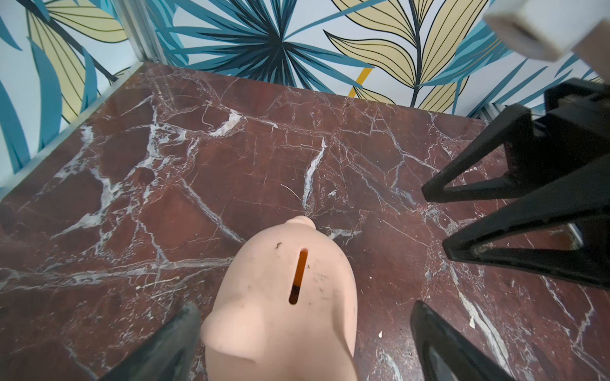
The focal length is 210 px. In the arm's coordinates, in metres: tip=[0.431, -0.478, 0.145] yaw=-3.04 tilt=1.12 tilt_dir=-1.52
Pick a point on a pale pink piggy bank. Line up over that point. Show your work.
Pale pink piggy bank: at (278, 328)
Going straight down, the gripper lands at: (299, 318)
Offset right in the picture ≈ -0.011 m
Offset up in the picture ≈ -0.004 m
Picture right, in the arm's axes = (cos(yaw), sin(yaw)) = (cos(-3.04), sin(-3.04)) = (-0.995, -0.101)
Picture up, in the arm's axes = (-sin(yaw), cos(yaw)) = (0.101, -0.995)
Move = offset right · picture right + offset up · picture up = -0.011 · (-0.995, -0.101) + (-0.004) · (0.101, -0.995) = (0.011, 0.005) m
Target = tip + move = (0.431, -0.478) + (0.011, 0.005) = (0.442, -0.473) m
Length of the move = √(0.011² + 0.005²) = 0.012 m
Already lined up (within 0.02 m)? 0.012 < 0.02, so yes
